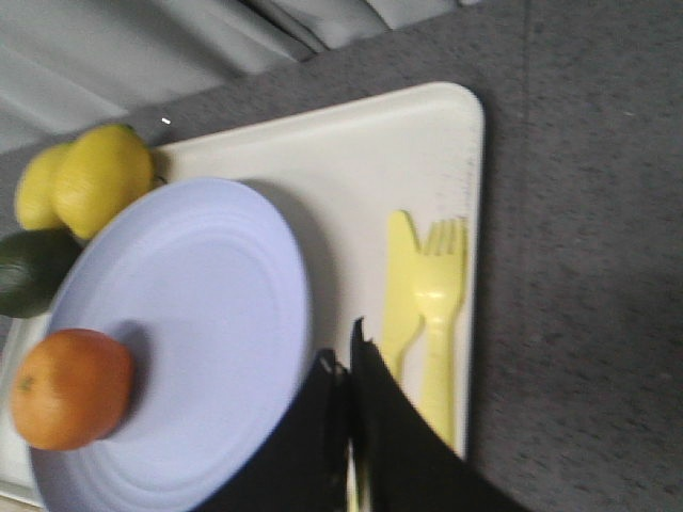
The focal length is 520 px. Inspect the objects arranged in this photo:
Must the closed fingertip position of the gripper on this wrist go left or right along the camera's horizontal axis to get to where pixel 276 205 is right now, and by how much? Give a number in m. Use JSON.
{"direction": "left", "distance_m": 0.042}

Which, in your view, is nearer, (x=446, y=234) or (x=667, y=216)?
(x=667, y=216)

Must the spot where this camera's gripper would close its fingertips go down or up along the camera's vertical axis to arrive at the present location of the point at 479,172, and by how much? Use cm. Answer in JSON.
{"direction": "up", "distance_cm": 6.8}

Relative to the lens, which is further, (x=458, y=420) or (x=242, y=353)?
(x=242, y=353)

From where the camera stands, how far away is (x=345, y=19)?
33.4 cm

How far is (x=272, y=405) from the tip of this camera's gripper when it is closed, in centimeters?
18.5

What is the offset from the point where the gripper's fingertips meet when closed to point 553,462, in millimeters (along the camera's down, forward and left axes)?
(58, 100, -85)

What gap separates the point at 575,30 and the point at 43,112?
466 mm

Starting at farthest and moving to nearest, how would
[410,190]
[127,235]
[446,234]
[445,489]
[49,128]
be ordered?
[49,128]
[127,235]
[410,190]
[446,234]
[445,489]

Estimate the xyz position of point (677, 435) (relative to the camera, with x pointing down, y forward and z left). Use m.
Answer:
(0.072, 0.199, -0.128)

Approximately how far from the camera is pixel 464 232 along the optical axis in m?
0.262

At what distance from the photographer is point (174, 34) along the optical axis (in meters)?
0.379

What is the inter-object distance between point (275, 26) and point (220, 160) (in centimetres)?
9.8

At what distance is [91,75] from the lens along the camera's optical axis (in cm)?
43.1

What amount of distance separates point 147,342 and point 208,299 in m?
0.053

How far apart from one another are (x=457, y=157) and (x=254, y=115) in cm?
16.5

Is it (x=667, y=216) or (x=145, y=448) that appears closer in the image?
(x=667, y=216)

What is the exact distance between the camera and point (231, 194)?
1.121 ft

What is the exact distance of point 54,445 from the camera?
0.292 meters

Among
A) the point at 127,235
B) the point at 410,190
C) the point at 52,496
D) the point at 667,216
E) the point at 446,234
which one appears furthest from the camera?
the point at 127,235

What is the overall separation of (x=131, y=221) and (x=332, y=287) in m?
0.167

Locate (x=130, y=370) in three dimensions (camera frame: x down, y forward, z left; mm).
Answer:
(80, 335, 131)

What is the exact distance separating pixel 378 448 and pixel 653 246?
199 mm

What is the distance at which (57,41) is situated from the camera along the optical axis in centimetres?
39.5

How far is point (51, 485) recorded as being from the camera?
1.024 ft

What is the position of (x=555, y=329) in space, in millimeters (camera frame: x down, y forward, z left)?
(38, 233, -96)

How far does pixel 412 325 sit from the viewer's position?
25.8 cm
